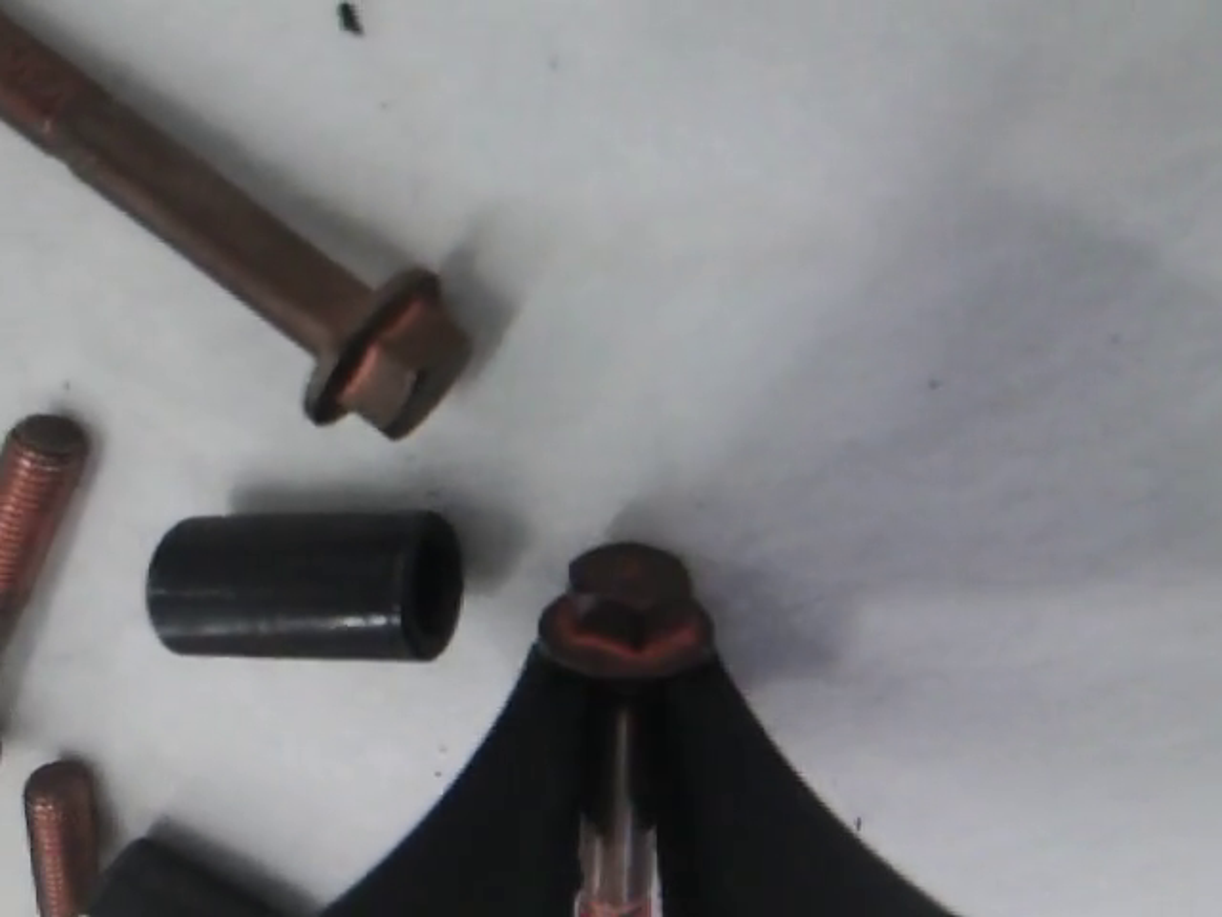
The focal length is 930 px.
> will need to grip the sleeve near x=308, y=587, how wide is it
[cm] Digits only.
1.7
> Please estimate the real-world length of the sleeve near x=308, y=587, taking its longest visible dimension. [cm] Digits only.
3.7
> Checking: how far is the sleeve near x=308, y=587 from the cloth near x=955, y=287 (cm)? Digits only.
8.0
